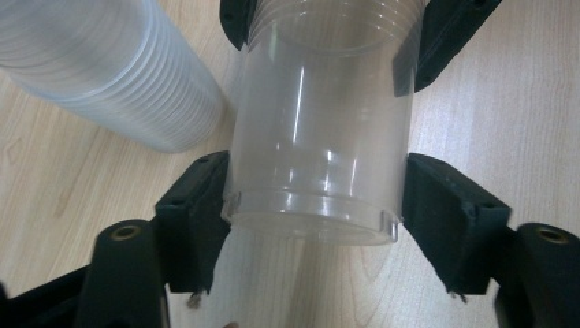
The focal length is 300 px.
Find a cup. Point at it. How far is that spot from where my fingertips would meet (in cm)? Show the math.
Where the fingertips would meet: at (315, 184), depth ≈ 11.4 cm
Cup: at (316, 171), depth ≈ 8.0 cm
Forward = object depth − fingertip depth = 8.0 − 11.4 = -3.4 cm
Right of the fingertips ≈ -0.2 cm
Down from the fingertips ≈ -0.6 cm
Distance = √(forward² + right² + down²) = √((-3.4)² + (-0.2)² + (-0.6)²) = 3.5 cm
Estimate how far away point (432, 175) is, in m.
0.08
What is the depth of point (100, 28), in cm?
11.0
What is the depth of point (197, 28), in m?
0.26
